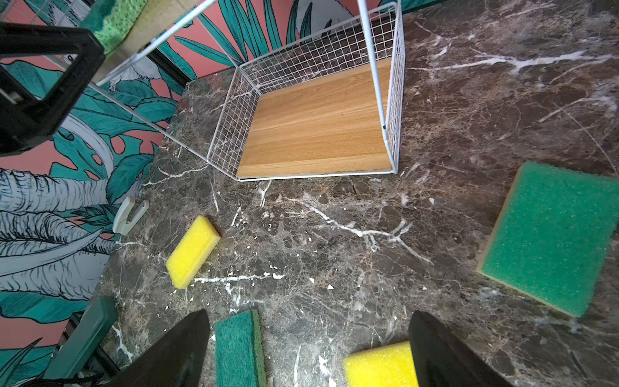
Swiping the yellow sponge located at (201, 238) away from the gripper: left or right, from the camera's view? Left.
Gripper yanks the paler green sponge located at (110, 19) sideways, camera view: which way does it go, left or right? Right.
Which direction should the yellow sponge located at (201, 238) be pushed, away from the camera or toward the camera, so it ends up the same distance from the lens as the paler green sponge located at (110, 19)? Toward the camera.
First claim: the paler green sponge located at (110, 19) is not nearer the camera than the yellow sponge located at (201, 238). Second claim: the yellow sponge located at (201, 238) is not nearer the camera than the paler green sponge located at (110, 19). Which is mistaken, the second claim or the first claim? The first claim.
Imagine wiping the image blank with a sideways stroke beginning at the right border. Does the yellow sponge located at (201, 238) vanish ahead of the centre point? No.
